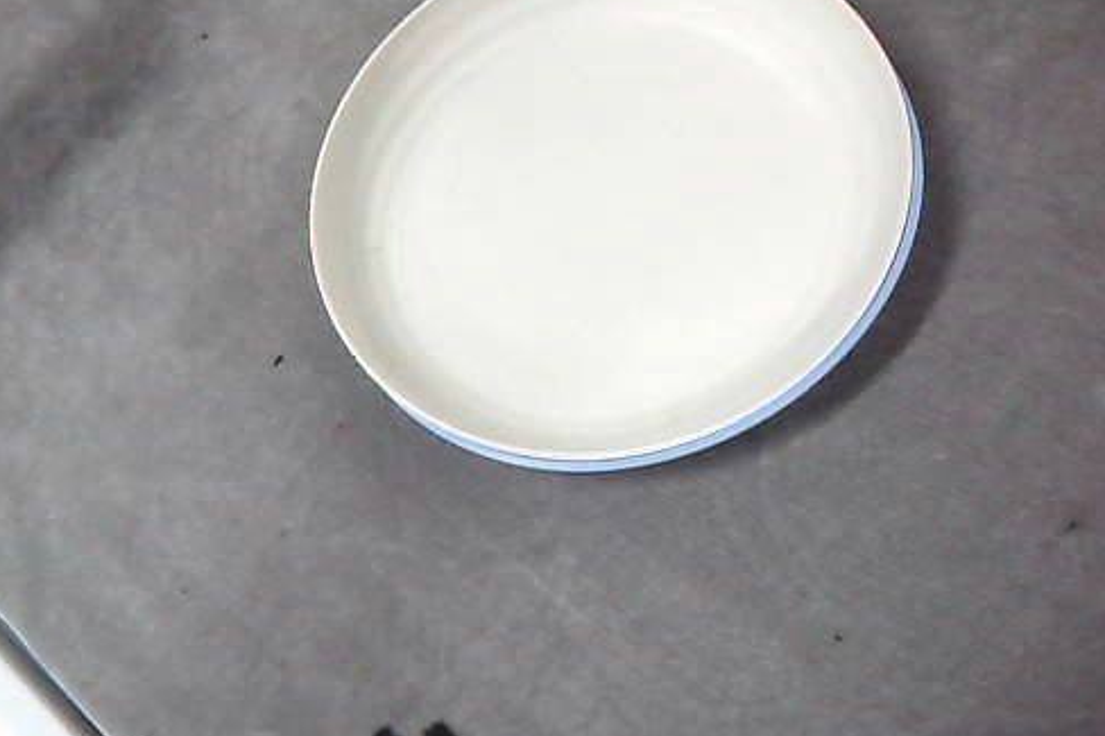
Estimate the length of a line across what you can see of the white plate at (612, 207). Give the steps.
Actual span ≈ 20.6 cm
Edge pixels: (311, 223), (915, 223)
Apparent span = 915 - 311 = 604 px
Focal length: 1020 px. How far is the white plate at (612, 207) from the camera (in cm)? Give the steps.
Depth = focal length · actual span / apparent span = 1020 · 20.6 / 604 = 34.8 cm
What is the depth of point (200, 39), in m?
0.477
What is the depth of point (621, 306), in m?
0.362
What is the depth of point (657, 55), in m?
0.387
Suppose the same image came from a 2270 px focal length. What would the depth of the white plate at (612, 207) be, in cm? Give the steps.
Depth = focal length · actual span / apparent span = 2270 · 20.6 / 604 = 77.4 cm
